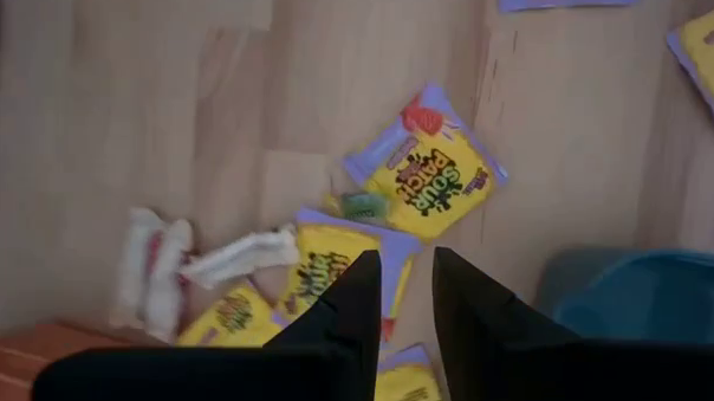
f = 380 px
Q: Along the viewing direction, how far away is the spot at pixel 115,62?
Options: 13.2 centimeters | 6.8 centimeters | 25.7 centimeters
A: 25.7 centimeters
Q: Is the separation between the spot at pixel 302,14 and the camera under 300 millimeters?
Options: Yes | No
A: Yes
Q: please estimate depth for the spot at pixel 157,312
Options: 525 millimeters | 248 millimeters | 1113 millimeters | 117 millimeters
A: 248 millimeters
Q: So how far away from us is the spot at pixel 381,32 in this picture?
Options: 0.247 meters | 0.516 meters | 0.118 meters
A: 0.247 meters
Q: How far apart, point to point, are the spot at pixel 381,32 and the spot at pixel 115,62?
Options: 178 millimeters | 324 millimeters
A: 178 millimeters
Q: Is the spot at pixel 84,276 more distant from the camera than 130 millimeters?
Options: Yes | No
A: Yes
